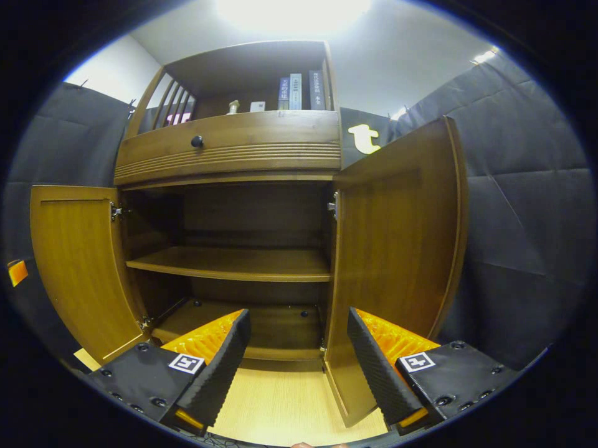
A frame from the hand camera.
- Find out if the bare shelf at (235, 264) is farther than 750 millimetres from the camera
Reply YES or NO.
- NO
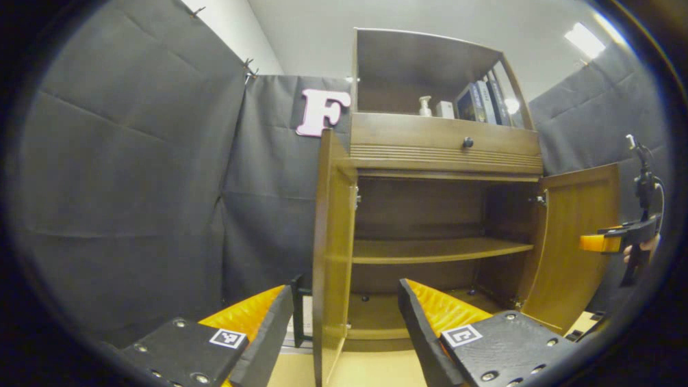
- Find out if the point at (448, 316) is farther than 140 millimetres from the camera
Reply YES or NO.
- NO
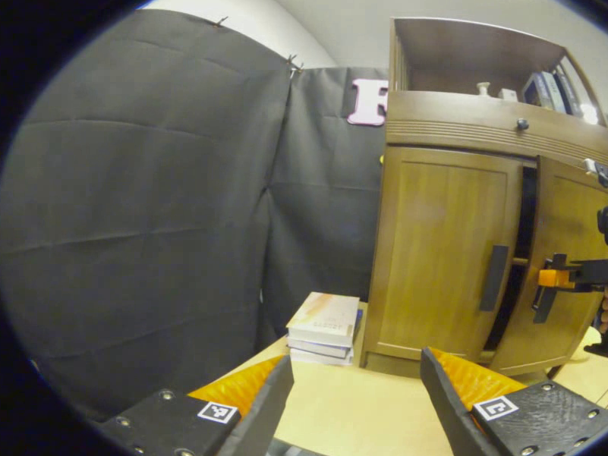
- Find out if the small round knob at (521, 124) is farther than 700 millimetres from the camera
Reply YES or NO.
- NO
